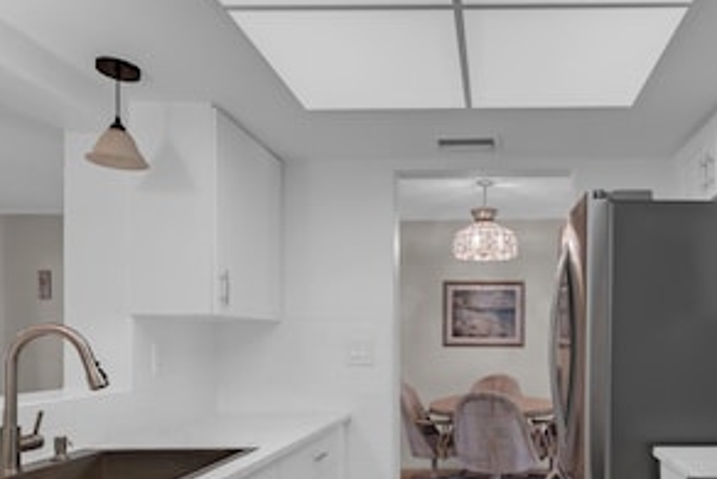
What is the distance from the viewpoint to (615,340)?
210 centimetres

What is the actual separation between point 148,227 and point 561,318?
1.58m

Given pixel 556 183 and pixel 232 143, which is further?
pixel 556 183

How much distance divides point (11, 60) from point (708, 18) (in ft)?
6.52

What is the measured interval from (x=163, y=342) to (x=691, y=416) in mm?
2078

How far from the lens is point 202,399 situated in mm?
3322

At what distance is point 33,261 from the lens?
2975 millimetres

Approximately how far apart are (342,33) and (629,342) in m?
1.23

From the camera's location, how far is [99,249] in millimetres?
2887

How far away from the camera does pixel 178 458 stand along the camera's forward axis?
2234mm

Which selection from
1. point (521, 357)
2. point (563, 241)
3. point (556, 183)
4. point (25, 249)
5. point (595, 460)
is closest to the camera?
point (595, 460)

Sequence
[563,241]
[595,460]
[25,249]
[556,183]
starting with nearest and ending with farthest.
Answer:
[595,460], [563,241], [25,249], [556,183]

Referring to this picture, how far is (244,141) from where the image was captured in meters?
3.10

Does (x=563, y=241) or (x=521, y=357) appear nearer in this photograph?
(x=563, y=241)

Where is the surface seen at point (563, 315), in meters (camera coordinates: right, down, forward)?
(0.74, 0.27, 2.42)

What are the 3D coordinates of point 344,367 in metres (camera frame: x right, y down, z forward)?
(-0.05, 0.62, 3.39)

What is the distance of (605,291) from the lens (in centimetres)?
215

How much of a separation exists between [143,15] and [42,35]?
353mm

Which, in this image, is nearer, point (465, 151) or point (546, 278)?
point (465, 151)

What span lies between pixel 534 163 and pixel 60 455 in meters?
2.29

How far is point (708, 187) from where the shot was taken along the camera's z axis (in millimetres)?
2638

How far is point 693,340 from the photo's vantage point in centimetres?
207

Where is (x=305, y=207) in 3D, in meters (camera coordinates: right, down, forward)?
(-0.22, -0.13, 3.55)
